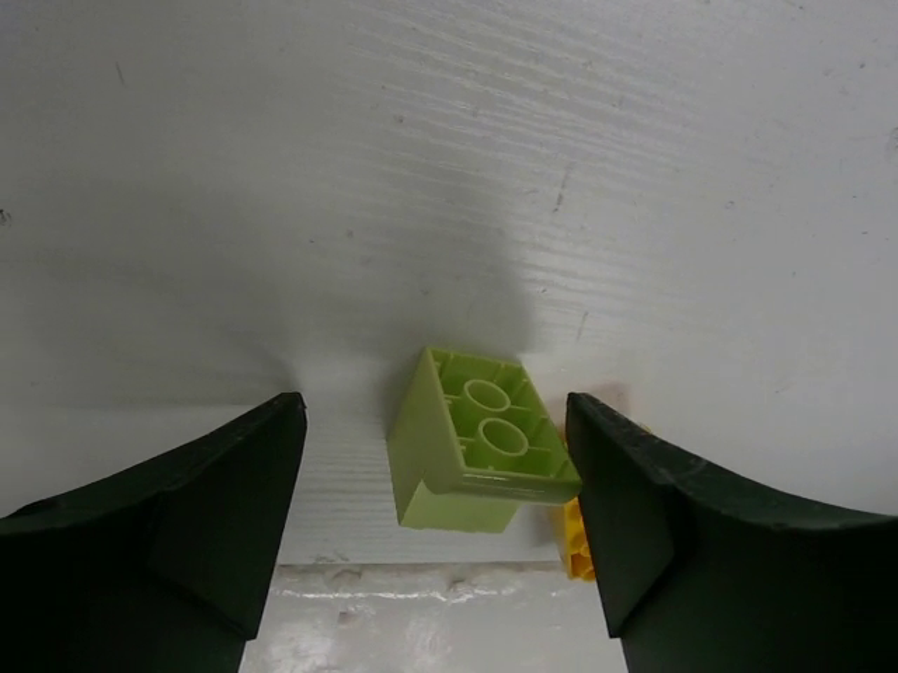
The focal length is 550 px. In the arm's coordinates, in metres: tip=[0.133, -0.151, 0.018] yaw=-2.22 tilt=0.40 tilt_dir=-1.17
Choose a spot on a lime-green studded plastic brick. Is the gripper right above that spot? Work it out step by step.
Lime-green studded plastic brick: at (474, 449)
Spot straight below the gripper: (431, 404)
Gap right in the image ≈ 0.006 m
Gap up in the image ≈ 0.006 m (measured parallel to the ground, though from here the point appears below the landing spot)
Image right, in the arm's axes = (cos(yaw), sin(yaw)) = (cos(-2.22), sin(-2.22)) = (-0.605, -0.797)
Image up, in the arm's axes = (-sin(yaw), cos(yaw)) = (0.797, -0.605)
Move = gap right × image right + gap up × image up = 0.006 × (-0.605, -0.797) + 0.006 × (0.797, -0.605) = (0.001, -0.008) m
New position = tip + move = (0.133, -0.151) + (0.001, -0.008) = (0.134, -0.159) m
Length of the move = √(0.001² + (-0.008)²) = 0.008 m
Lined up (within 0.02 m)? 0.008 < 0.02, so yes
